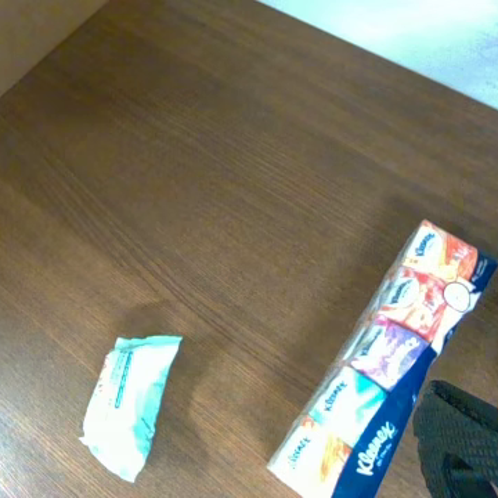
- jaw alignment to the long Kleenex tissue pack at (331, 458): 0.103 meters to the right / 0.226 meters down
- TCP advance needed to reach the small white-and-teal wipes pack at (129, 392): 0.225 meters
- forward fingertip travel left to the long Kleenex tissue pack at (331, 458): 0.170 meters
- left or right from the fingertips to the small white-and-teal wipes pack at (129, 392): left
